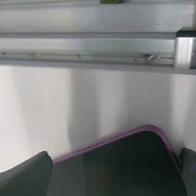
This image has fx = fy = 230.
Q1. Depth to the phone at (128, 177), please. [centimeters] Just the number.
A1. 16.4

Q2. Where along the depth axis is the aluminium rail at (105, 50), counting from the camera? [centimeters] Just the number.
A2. 14.7

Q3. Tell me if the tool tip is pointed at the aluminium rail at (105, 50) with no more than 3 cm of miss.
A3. no

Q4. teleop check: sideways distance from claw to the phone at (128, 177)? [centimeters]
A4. right 0.9

